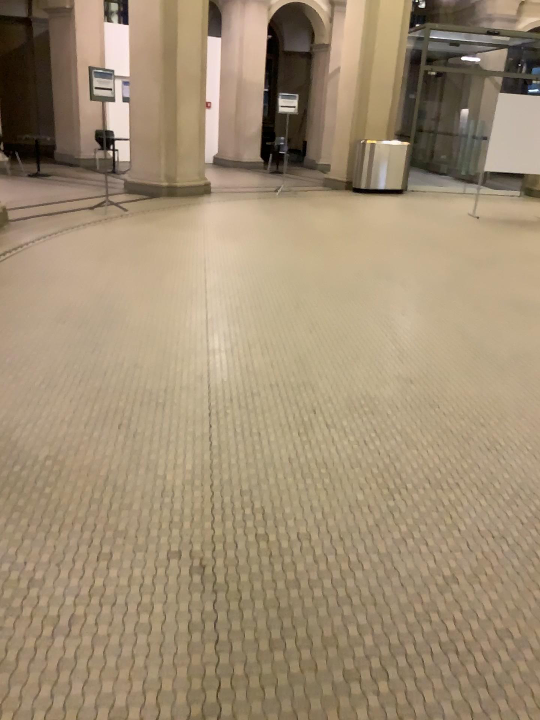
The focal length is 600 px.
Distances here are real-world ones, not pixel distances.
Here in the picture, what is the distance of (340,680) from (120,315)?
322 cm

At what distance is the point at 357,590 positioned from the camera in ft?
6.51

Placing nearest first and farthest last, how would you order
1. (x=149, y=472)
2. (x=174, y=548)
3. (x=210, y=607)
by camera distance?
(x=210, y=607) < (x=174, y=548) < (x=149, y=472)

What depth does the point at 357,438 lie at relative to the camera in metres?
2.94

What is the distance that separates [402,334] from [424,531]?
2226mm

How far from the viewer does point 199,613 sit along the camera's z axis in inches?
73.1

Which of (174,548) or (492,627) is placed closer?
(492,627)

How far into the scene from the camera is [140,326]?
4.20m

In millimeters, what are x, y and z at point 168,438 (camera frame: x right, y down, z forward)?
(-471, 407, 2834)

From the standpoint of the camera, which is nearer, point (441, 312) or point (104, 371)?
point (104, 371)

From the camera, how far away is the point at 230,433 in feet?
9.59

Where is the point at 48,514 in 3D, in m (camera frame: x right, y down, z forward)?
(-0.82, 0.61, 2.25)

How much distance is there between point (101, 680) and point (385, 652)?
31.7 inches

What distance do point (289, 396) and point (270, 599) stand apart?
1.51 metres

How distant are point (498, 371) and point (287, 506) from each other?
2.06 meters

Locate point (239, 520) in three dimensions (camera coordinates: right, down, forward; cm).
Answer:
(-11, 64, 230)

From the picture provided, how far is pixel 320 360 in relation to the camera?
384 cm

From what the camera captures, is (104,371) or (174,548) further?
(104,371)

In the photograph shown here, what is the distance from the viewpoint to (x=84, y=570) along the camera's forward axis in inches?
78.3

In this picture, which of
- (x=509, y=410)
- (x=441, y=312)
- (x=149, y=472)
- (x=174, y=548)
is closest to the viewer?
(x=174, y=548)

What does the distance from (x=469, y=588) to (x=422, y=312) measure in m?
3.07

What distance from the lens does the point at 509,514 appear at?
2.43 metres

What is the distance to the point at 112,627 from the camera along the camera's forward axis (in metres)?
1.79
